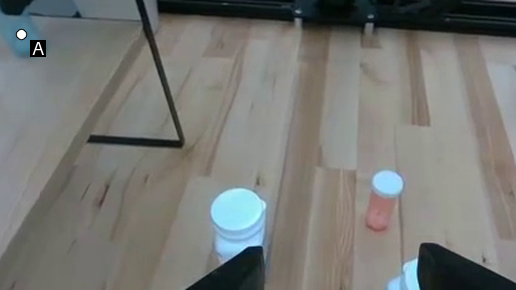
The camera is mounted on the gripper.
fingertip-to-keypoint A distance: 317 millimetres
